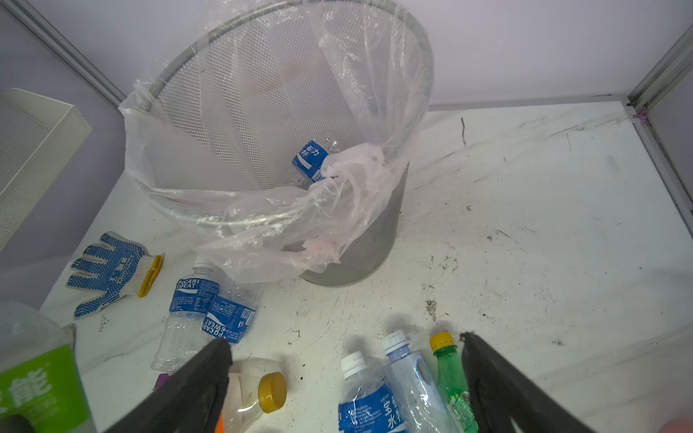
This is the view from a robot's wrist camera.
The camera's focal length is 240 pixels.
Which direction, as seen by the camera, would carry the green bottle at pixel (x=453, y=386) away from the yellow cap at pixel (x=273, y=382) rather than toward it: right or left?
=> Right
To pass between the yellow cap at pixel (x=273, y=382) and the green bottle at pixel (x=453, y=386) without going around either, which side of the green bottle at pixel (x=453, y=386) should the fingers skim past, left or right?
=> Left
